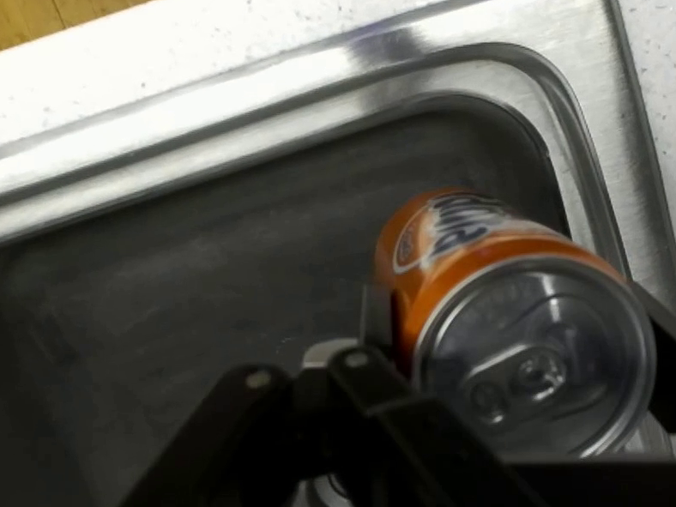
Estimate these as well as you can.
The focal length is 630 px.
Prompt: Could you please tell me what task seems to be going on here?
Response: Gripping a can in a sink

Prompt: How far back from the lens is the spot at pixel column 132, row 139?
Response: The camera is 294 mm from the spot at pixel column 132, row 139.

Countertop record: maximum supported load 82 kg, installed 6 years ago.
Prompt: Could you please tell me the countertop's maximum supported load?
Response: 82 kg

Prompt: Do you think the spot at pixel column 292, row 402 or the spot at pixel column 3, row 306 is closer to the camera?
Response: Going with the spot at pixel column 292, row 402.

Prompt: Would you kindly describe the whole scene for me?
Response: A black gripper is at an orange drink can with a silver top, inside a metal sink with a dark basin. The sink has a shiny rim and is set in a pale speckled countertop. A bit of yellowish wood-like surface shows in the top left corner.

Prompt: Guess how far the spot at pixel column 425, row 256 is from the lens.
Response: Depth: 160 mm.

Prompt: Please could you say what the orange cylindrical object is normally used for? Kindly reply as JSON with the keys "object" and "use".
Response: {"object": "drink can", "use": "holding a beverage"}

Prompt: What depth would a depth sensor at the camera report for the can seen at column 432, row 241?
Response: Depth: 165 mm.

